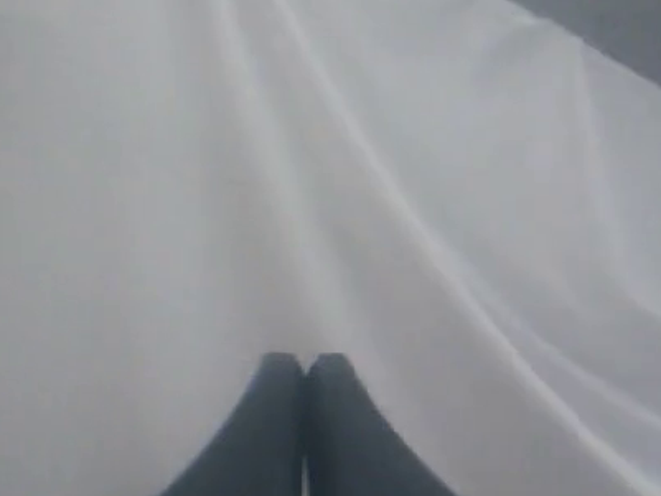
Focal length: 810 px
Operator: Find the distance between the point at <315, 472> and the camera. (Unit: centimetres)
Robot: About 9.6 centimetres.
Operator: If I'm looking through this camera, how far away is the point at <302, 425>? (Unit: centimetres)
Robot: Its depth is about 9.9 centimetres.
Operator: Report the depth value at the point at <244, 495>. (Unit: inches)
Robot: The depth is 3.1 inches.
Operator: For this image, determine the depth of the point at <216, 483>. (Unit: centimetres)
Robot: Looks like 8.0 centimetres.
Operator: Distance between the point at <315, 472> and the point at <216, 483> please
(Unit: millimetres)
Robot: Around 18 millimetres.
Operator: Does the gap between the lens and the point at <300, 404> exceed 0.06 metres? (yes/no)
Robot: Yes
